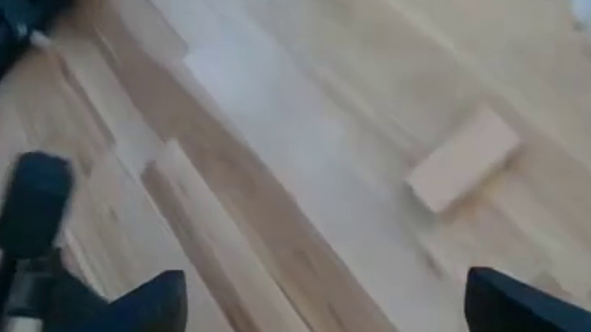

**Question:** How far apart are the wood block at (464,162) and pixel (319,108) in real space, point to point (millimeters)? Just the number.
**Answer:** 110

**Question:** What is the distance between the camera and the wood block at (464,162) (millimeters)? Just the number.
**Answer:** 299

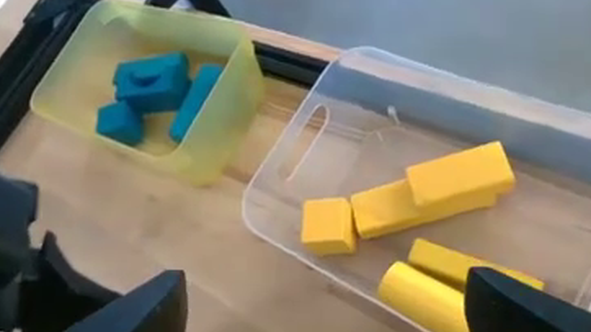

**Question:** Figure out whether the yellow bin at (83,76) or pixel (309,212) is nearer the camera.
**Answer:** pixel (309,212)

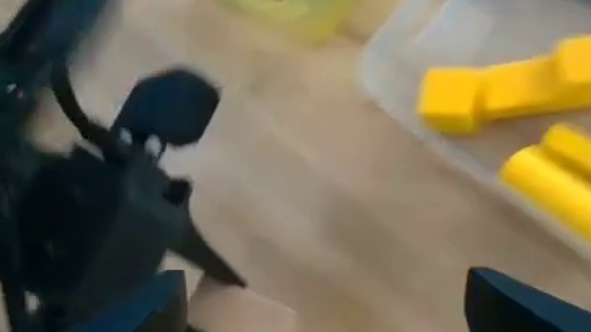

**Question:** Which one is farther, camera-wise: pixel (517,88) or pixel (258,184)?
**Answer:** pixel (258,184)

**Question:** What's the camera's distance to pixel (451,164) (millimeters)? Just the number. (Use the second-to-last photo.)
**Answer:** 350

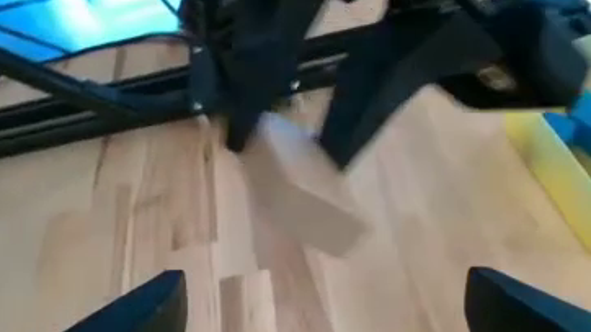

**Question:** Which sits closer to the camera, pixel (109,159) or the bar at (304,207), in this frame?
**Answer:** bar at (304,207)

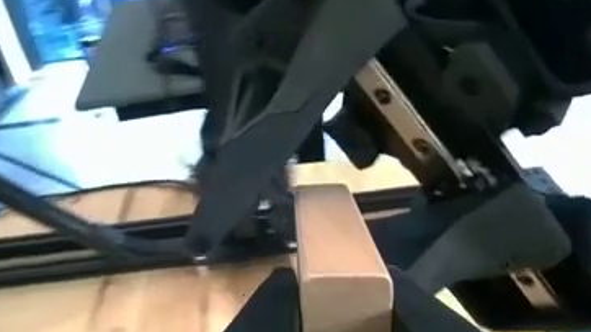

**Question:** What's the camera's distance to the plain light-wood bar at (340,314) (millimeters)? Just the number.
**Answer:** 85

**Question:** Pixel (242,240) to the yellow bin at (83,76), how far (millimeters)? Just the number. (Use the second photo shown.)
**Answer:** 259

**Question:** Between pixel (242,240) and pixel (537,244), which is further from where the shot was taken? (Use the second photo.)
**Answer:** pixel (242,240)

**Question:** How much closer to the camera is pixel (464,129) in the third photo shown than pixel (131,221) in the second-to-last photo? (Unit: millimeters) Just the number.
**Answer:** 177

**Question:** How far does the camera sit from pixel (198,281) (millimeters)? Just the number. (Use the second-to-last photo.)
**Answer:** 450

